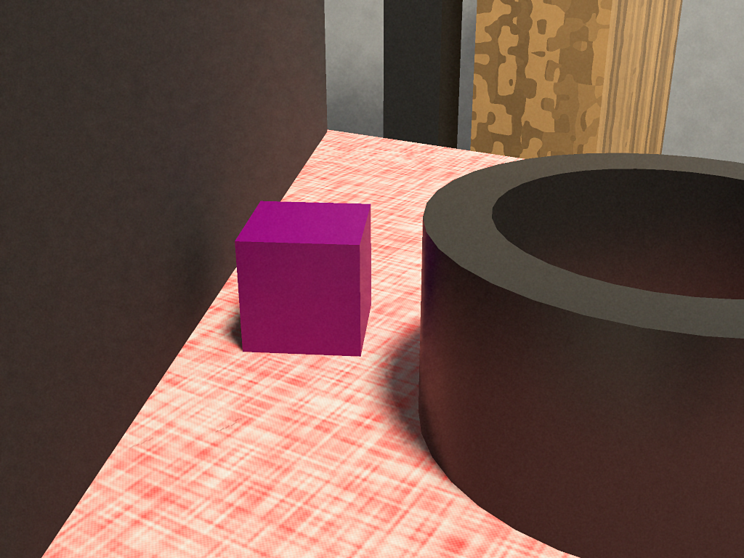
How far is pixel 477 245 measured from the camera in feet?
0.544

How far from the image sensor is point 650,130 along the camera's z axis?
5.795ft

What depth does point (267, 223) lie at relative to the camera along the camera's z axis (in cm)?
22.6

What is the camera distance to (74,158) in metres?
0.162

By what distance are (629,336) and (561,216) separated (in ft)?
0.271

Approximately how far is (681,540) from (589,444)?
23mm

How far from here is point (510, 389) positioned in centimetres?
15.3

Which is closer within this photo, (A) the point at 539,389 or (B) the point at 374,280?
(A) the point at 539,389

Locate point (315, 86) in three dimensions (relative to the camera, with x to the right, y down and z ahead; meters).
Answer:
(-0.026, -0.090, 0.403)

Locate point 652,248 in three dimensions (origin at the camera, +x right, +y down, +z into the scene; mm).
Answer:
(72, -8, 220)

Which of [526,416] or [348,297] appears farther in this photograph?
[348,297]

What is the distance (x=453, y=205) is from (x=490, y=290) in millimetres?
42

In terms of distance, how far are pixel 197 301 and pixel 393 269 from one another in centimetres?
6.7

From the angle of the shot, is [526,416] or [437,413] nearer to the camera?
[526,416]

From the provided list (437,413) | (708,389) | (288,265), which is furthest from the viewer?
(288,265)

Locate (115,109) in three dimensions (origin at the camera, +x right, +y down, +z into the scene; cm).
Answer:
(-5.4, -3.5, 17.9)

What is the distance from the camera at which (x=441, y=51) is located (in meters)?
1.681

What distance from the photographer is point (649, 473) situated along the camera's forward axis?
143 mm

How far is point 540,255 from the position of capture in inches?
8.47

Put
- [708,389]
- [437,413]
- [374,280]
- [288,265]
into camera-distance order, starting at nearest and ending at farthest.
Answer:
[708,389]
[437,413]
[288,265]
[374,280]

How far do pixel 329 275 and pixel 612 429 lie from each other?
0.303ft

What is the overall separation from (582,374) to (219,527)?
0.243ft

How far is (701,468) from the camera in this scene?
0.141 metres
